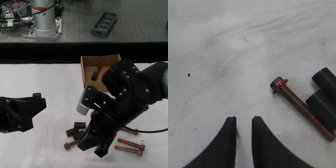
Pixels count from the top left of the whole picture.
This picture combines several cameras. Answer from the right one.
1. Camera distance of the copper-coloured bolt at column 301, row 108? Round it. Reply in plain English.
The camera is 0.17m from the copper-coloured bolt at column 301, row 108.
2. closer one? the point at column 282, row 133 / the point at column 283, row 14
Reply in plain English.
the point at column 282, row 133
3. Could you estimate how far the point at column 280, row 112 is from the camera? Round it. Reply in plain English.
Its depth is about 0.18m.
